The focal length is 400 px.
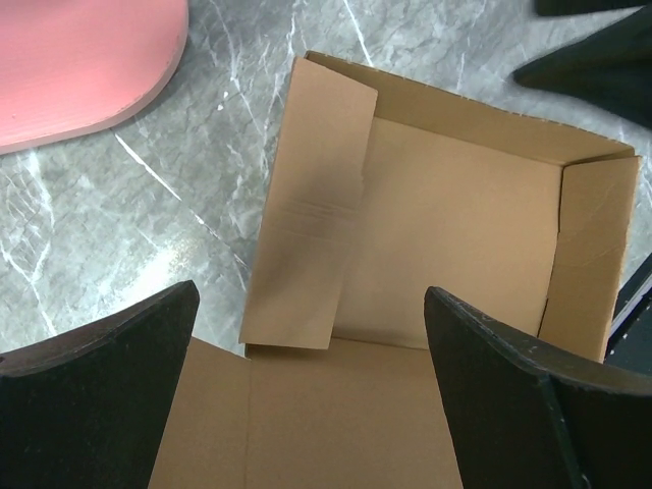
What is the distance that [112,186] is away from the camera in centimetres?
28.0

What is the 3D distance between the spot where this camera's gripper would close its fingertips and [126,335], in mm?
67

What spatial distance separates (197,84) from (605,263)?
34.0 centimetres

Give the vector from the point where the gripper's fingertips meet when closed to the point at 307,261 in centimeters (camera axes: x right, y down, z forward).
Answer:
(-0.5, -0.9, 10.2)

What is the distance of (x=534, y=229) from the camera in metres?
0.349

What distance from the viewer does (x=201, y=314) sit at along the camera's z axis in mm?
294

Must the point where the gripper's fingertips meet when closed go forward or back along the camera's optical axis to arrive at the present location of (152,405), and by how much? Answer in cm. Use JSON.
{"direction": "back", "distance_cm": 3.6}

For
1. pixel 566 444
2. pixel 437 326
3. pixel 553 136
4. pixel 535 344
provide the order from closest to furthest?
pixel 566 444 → pixel 535 344 → pixel 437 326 → pixel 553 136

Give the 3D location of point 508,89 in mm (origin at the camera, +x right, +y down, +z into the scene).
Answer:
(162, -139, 347)

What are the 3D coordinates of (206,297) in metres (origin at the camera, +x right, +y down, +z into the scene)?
(-0.088, 0.038, 0.295)

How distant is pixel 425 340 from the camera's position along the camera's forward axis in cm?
33.0

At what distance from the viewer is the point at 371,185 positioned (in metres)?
0.319

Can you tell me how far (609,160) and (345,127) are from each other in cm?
21.8

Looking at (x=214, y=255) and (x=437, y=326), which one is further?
(x=214, y=255)

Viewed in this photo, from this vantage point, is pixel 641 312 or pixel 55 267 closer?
pixel 55 267

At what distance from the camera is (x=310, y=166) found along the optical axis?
24.8 centimetres

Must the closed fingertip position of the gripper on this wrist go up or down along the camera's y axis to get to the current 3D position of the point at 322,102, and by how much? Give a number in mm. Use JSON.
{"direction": "up", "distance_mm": 108}

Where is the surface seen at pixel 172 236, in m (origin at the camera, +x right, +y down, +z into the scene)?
(-0.111, -0.007, 0.289)

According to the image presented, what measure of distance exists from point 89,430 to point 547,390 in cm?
9.1

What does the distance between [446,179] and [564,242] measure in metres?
0.120

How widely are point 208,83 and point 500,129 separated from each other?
22.3 cm

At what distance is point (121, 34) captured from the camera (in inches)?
9.99

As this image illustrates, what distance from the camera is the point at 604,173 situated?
1.031ft

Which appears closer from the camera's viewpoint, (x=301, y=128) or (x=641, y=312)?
(x=301, y=128)

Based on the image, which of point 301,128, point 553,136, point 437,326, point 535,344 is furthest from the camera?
point 553,136

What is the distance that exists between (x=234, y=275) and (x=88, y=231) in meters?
0.106

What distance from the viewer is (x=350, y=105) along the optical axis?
25.6 cm
